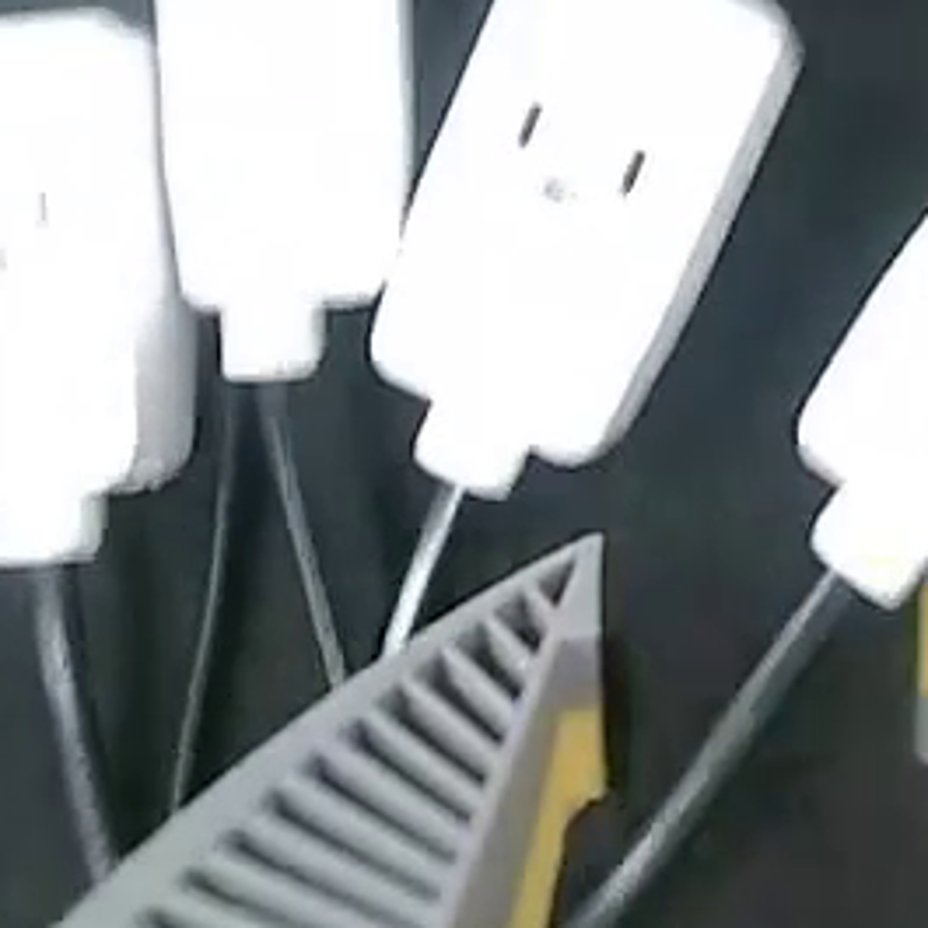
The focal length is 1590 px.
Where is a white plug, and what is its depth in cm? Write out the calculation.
Location: (29, 327)
Opposite edges: (0, 23), (58, 562)
Size in the image = sqrt((58 - 0)^2 + (562 - 23)^2) = 542 px
Real size: about 5.9 cm
Depth = focal length * real size / size in the image = 1590 * 5.9 / 542 = 17.3 cm
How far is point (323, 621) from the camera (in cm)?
17.5
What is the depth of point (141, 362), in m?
0.17
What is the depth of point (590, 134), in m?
0.16
